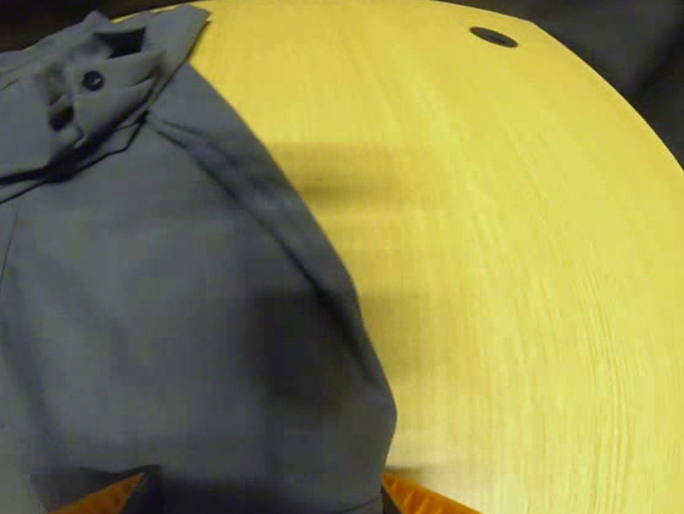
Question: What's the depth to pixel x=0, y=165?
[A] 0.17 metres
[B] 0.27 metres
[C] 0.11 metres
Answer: [A] 0.17 metres

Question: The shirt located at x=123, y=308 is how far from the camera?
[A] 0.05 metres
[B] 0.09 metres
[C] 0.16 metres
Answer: [C] 0.16 metres

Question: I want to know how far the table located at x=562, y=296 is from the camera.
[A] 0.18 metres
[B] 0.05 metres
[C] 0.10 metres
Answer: [A] 0.18 metres

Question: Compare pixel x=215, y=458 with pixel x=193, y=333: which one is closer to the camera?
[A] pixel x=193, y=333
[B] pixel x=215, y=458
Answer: [B] pixel x=215, y=458

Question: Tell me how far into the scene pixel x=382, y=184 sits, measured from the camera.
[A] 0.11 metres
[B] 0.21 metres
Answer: [B] 0.21 metres

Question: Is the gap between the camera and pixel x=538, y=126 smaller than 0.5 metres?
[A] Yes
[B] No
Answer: [A] Yes

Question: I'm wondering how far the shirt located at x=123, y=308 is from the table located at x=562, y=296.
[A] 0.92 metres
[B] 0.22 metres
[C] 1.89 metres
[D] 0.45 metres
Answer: [B] 0.22 metres

